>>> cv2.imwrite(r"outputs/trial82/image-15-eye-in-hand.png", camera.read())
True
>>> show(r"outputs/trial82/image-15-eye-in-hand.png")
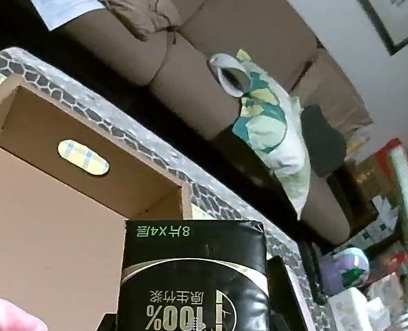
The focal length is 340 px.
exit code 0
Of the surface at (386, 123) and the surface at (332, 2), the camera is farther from the surface at (386, 123).
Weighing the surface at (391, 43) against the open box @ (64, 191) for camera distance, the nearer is the open box @ (64, 191).
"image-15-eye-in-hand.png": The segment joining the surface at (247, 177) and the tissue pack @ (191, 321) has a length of 1.15m.
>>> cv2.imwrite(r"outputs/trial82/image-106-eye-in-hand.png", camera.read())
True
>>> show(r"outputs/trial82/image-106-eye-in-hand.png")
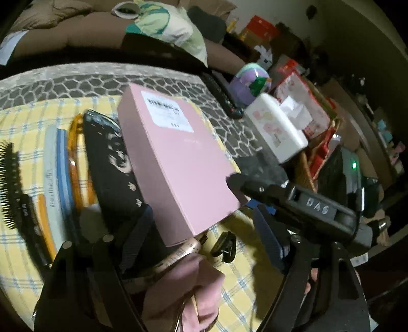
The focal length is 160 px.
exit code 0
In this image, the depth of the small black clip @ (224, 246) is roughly 0.16m.
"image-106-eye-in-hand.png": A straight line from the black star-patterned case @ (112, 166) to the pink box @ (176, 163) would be 0.06m long.
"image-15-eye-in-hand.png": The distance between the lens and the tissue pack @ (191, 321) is 0.10m.
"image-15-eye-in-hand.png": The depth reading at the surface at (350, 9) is 1.67m.
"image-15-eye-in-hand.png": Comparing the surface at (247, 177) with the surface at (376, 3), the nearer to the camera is the surface at (247, 177).
